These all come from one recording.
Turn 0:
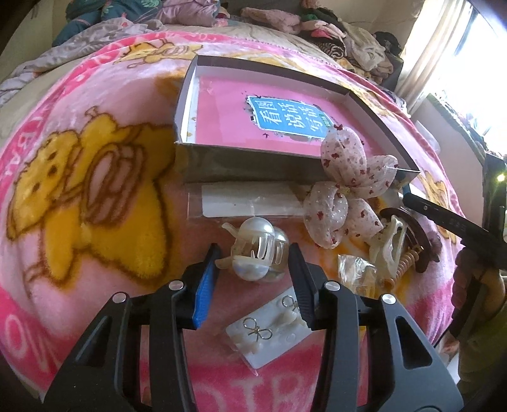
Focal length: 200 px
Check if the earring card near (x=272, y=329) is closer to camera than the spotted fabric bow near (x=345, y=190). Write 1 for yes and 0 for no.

1

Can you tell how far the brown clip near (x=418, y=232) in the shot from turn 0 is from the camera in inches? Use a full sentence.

Looking through the camera, the brown clip near (x=418, y=232) in the shot from turn 0 is about 6.4 inches away.

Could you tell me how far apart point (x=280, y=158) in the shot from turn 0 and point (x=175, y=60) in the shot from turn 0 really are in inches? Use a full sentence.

The direct distance between point (x=280, y=158) in the shot from turn 0 and point (x=175, y=60) in the shot from turn 0 works out to 13.0 inches.

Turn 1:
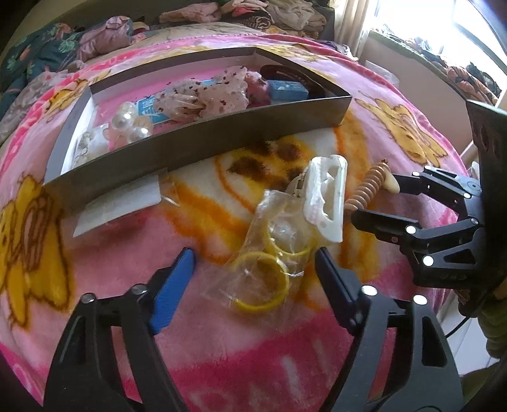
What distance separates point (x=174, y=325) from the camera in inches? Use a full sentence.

By my estimate, point (x=174, y=325) is 3.5 inches from the camera.

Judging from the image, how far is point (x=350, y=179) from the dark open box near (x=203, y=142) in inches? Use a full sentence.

Point (x=350, y=179) and the dark open box near (x=203, y=142) are 5.1 inches apart.

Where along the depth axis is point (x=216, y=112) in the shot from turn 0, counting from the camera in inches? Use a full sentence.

The estimated depth of point (x=216, y=112) in the shot from turn 0 from the camera is 8.0 inches.

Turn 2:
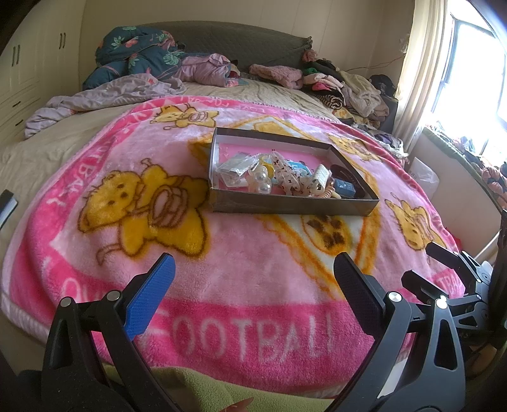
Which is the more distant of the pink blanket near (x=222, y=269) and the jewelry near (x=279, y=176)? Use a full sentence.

Seen from the camera, of the pink blanket near (x=222, y=269) and the jewelry near (x=279, y=176) the further one is the jewelry.

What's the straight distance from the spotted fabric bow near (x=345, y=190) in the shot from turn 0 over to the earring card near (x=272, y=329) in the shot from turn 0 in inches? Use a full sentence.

The distance of the spotted fabric bow near (x=345, y=190) in the shot from turn 0 from the earring card near (x=272, y=329) in the shot from turn 0 is about 4.3 inches.

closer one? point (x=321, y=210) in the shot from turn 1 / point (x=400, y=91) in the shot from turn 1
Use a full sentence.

Of point (x=321, y=210) in the shot from turn 1 and point (x=400, y=91) in the shot from turn 1, nearest the camera position is point (x=321, y=210) in the shot from turn 1.

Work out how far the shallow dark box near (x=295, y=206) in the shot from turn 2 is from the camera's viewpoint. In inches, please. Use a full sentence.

Along the camera's viewing axis, the shallow dark box near (x=295, y=206) in the shot from turn 2 is 11.1 inches out.

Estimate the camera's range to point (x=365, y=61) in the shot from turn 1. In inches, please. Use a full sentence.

Point (x=365, y=61) in the shot from turn 1 has a depth from the camera of 42.6 inches.

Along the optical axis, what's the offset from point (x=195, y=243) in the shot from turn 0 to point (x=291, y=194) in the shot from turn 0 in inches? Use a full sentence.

The distance from the camera to point (x=291, y=194) in the shot from turn 0 exceeds that to point (x=195, y=243) in the shot from turn 0 by 0.9 inches.

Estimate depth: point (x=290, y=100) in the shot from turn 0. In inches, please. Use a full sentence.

Point (x=290, y=100) in the shot from turn 0 is at a depth of 10.4 inches.

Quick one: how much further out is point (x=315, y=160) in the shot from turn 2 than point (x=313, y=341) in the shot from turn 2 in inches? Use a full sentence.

The distance from the camera to point (x=315, y=160) in the shot from turn 2 exceeds that to point (x=313, y=341) in the shot from turn 2 by 11.1 inches.

